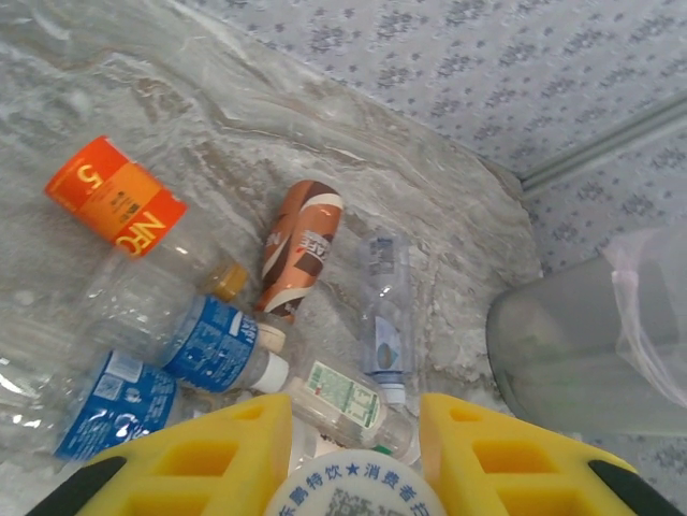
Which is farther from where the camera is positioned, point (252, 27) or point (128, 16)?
point (252, 27)

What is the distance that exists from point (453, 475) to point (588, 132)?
0.860m

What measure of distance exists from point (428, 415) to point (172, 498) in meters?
0.046

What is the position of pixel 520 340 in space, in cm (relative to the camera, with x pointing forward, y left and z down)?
(55.2, -22.5, 10.7)

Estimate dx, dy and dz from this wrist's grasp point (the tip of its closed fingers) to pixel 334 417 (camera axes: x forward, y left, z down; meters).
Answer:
(0.248, 0.013, 0.094)

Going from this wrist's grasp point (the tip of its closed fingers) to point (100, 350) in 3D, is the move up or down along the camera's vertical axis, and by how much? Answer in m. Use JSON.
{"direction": "down", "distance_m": 0.022}

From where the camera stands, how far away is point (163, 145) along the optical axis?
38.5 centimetres

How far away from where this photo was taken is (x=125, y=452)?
0.214 feet

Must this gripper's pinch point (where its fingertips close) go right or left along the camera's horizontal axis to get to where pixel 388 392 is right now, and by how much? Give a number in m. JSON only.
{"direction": "right", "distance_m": 0.036}

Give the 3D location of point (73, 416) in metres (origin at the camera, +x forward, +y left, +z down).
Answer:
(0.238, 0.157, 0.090)

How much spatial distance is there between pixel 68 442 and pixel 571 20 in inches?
26.64

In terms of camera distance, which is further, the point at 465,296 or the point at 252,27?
the point at 465,296

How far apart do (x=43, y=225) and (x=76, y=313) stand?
0.228 feet

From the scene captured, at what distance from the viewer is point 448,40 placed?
55.1 cm

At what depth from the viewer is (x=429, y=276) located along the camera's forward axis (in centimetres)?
56.4

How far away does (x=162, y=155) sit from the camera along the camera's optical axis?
0.381m

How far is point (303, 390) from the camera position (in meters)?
0.331

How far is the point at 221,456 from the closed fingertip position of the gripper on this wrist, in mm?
32

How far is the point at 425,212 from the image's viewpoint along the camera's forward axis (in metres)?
0.604

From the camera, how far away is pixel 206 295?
1.039ft

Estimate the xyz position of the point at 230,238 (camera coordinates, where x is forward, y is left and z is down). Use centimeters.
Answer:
(39.7, 11.2, -1.9)

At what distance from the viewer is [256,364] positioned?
0.316 m

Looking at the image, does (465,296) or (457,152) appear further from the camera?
(457,152)

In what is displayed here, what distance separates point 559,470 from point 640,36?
70.9cm

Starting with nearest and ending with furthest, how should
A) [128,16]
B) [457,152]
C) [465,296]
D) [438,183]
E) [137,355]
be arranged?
[137,355], [128,16], [465,296], [438,183], [457,152]

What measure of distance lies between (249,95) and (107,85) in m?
0.146

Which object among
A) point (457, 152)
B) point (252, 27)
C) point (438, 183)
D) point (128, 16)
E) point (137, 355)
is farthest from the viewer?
point (457, 152)
